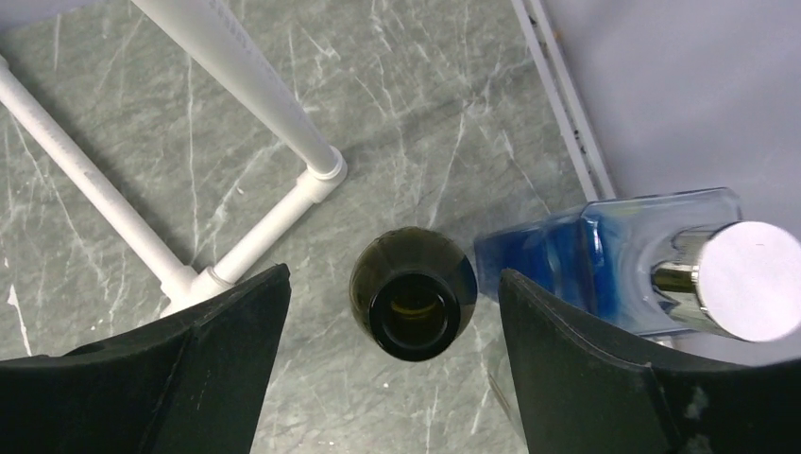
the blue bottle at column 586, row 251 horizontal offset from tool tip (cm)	right: 7.2
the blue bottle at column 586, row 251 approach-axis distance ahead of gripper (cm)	0.9
